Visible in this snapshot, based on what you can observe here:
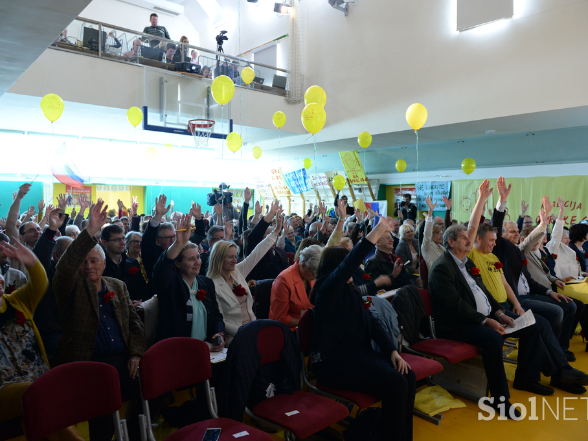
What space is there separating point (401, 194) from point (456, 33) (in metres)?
4.64

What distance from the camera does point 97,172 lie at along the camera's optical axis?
11.3 metres

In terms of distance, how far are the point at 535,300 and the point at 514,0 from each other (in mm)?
5786

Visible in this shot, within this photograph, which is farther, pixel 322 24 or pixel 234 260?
pixel 322 24

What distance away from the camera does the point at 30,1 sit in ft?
7.88

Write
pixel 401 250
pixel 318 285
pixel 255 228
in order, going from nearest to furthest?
pixel 318 285 < pixel 255 228 < pixel 401 250

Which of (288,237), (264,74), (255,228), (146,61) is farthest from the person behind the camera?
(264,74)

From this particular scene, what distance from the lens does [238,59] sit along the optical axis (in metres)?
9.67

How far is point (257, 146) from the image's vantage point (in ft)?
38.9

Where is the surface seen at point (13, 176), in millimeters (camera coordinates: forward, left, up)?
(10169, 6787, 1064)

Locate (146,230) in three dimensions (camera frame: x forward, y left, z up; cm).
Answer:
(348, 122, -9)

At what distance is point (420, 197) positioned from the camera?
11.2 m

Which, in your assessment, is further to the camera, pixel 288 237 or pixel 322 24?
pixel 322 24

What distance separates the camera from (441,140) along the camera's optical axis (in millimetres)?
10053

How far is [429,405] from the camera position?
3190mm

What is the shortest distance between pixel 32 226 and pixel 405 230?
4138mm

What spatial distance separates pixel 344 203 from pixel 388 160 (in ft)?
25.1

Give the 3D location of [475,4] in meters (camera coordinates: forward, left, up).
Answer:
(7.84, -3.36, 4.00)

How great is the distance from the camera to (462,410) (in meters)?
3.22

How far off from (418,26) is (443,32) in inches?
25.0

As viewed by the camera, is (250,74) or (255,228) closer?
(255,228)

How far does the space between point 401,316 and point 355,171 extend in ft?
30.9

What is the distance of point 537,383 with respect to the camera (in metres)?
3.52
